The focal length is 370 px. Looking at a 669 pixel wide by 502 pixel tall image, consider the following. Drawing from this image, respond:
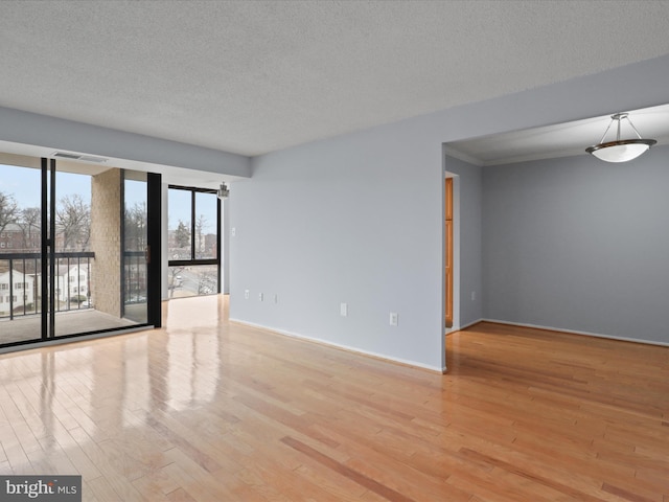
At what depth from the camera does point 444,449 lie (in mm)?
2191

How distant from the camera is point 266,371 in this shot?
11.4ft

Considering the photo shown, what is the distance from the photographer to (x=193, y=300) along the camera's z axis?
7.73 m

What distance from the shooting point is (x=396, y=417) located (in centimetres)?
258

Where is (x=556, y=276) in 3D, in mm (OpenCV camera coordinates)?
(3068, 354, 5121)

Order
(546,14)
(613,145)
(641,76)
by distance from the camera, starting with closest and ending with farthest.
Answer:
1. (546,14)
2. (641,76)
3. (613,145)

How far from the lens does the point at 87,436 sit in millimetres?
2289

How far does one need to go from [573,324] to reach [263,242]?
14.3 feet

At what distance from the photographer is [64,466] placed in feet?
6.49

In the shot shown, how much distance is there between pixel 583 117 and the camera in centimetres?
275

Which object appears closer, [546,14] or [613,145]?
[546,14]

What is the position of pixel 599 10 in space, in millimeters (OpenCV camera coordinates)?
(1396, -1264, 1954)

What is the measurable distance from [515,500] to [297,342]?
306 cm

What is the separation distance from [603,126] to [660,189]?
135cm

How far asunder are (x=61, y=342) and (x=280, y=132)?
3595mm

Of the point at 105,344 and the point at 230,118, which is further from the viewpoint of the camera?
the point at 105,344

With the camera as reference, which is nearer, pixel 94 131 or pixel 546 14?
pixel 546 14

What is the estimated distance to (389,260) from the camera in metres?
3.85

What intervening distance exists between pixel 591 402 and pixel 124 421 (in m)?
3.40

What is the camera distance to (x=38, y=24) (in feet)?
6.77

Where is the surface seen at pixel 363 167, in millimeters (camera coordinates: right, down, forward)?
(316, -914, 4078)

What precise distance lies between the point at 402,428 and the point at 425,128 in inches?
104

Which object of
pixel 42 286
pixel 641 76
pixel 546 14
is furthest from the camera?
pixel 42 286
